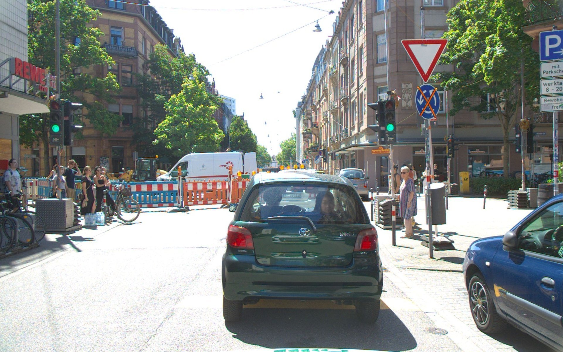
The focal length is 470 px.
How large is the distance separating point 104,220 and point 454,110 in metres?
22.0

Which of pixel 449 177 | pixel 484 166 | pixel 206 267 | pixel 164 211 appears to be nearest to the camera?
pixel 206 267

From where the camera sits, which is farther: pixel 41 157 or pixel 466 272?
pixel 41 157

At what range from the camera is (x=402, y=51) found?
8.67m

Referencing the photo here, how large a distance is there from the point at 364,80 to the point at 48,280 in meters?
30.5

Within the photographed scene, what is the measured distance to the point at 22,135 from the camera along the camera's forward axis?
1780cm

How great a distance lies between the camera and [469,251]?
496 centimetres

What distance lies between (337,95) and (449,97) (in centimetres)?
2054

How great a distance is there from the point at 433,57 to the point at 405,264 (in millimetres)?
3620

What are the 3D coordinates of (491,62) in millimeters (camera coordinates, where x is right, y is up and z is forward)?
(7268, 3748, 16763)

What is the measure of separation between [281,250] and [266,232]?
22 cm

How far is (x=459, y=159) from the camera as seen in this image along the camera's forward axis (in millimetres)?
32958

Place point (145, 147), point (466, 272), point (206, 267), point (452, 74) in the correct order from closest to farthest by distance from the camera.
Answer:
point (466, 272)
point (206, 267)
point (452, 74)
point (145, 147)

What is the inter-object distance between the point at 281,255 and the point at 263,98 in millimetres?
46305

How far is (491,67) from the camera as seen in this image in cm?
1680

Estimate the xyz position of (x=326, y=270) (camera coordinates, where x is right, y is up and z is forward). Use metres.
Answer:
(0.38, -0.85, 4.39)

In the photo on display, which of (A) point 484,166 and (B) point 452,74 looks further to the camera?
(A) point 484,166

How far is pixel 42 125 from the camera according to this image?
46.9m

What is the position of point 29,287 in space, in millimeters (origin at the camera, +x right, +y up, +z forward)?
(-3544, -1508, 6531)

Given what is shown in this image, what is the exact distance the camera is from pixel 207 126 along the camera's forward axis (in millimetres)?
40679

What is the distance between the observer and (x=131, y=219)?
14942mm

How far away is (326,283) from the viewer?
441cm

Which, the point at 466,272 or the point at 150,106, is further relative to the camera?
the point at 150,106
